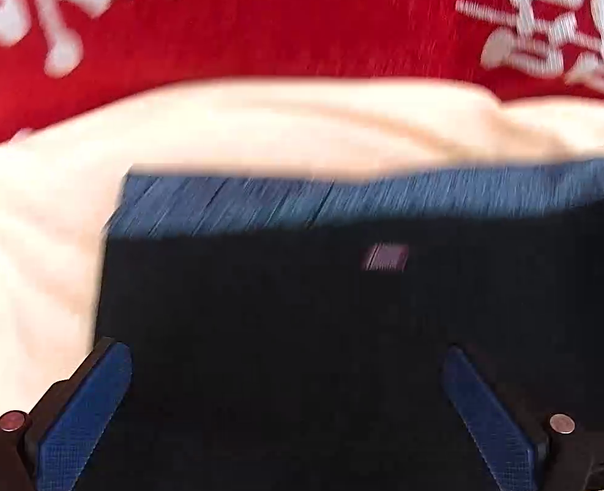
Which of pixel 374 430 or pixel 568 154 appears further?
pixel 568 154

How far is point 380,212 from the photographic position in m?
0.196

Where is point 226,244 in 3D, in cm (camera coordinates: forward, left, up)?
(18.9, 3.8, 0.0)

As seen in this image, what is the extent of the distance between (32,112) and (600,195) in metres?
0.440

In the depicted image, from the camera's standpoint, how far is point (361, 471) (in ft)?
0.463

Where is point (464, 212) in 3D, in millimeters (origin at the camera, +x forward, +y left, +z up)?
(196, -90, 18)

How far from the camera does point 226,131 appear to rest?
242mm

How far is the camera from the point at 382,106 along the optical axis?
0.797ft

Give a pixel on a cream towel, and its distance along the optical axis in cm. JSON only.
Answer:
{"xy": [24, 243], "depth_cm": 21.6}

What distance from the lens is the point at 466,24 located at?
8.09 inches

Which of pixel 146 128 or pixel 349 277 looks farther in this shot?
pixel 146 128

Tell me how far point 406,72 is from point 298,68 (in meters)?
0.078

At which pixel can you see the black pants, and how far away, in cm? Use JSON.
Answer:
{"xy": [343, 366], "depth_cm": 16.1}

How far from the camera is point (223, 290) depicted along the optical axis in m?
0.181

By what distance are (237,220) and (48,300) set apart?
0.451ft

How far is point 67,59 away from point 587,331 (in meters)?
0.385

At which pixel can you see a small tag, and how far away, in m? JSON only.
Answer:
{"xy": [384, 257], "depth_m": 0.185}

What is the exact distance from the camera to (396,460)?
14.2 centimetres

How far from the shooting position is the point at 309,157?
23.3 cm
